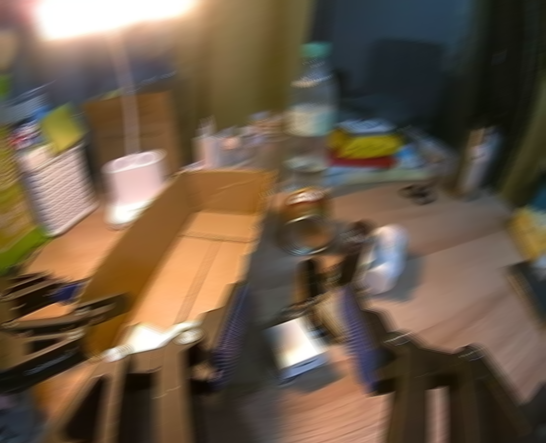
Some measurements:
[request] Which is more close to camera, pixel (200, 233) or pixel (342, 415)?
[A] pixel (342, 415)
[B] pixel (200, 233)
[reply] [A]
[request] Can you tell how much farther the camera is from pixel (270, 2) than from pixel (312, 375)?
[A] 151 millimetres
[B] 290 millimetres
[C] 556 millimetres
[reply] [A]
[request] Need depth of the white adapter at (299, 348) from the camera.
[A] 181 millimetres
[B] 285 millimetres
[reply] [A]
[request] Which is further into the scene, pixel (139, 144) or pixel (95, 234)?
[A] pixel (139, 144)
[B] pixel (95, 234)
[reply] [A]
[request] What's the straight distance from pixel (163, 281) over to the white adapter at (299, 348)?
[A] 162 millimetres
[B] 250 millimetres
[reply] [A]
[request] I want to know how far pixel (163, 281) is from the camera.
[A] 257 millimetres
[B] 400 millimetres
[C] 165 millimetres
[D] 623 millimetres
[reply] [A]
